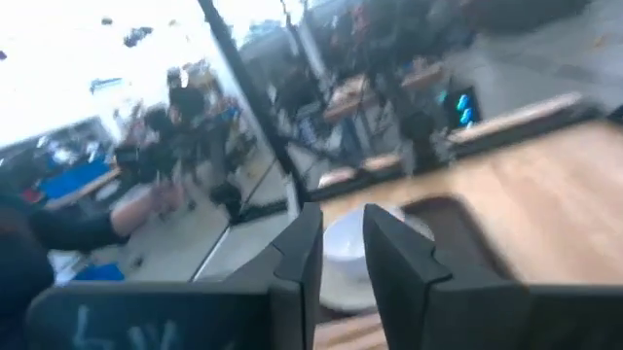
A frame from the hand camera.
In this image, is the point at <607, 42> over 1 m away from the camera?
yes
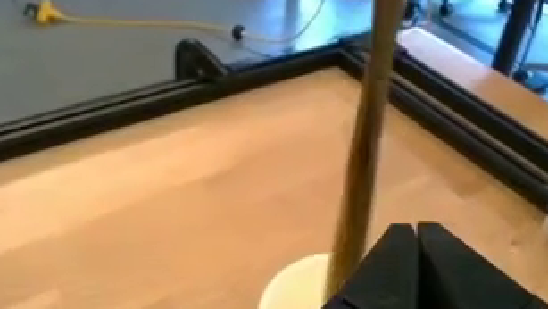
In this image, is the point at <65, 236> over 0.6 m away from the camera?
no
